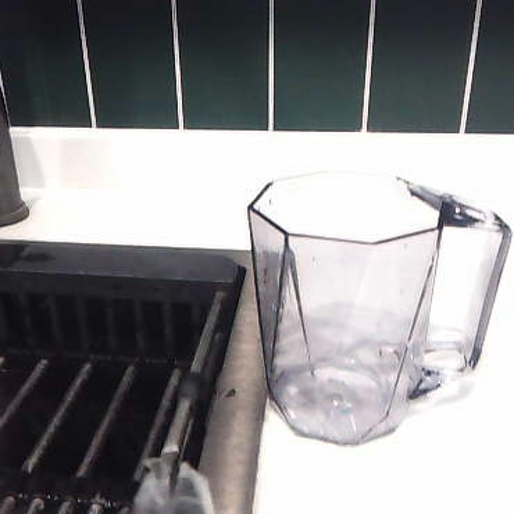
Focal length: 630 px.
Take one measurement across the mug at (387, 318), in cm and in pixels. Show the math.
Actual size ≈ 11.0 cm
Endpoints: (375, 175), (397, 424)
Size in the image = √((397 - 375)² + (424 - 175)²) = 250 px
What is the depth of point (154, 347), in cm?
43.1
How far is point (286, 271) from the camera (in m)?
0.241
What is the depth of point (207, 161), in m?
0.538
